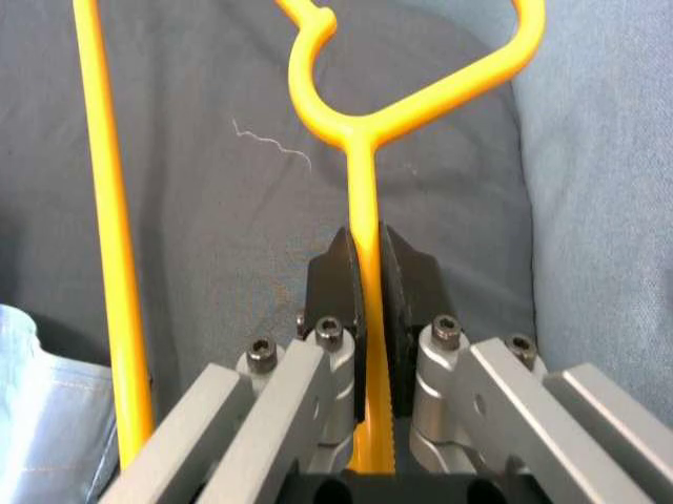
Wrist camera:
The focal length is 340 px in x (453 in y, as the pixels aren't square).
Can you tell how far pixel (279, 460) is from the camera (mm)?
61
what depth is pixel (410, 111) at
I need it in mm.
139
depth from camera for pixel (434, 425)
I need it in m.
0.095
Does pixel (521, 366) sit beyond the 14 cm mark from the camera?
No.
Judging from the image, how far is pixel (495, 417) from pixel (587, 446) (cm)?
1.7
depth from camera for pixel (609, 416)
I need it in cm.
6.7
